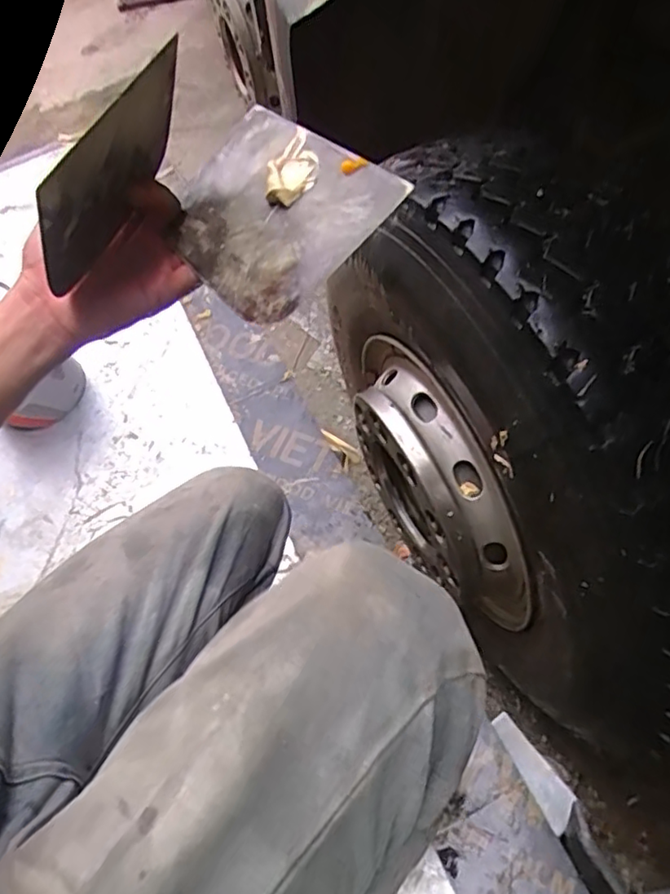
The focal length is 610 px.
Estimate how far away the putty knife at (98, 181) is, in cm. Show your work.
Edges: (176, 34), (57, 296)
Physical size across the view ≈ 17.1 cm
Size in pixels = √((176 − 57)² + (296 − 34)²) = 288 px
Depth = focal length × physical size ÷ size in pixels = 610 × 17.1 ÷ 288 = 36.2 cm
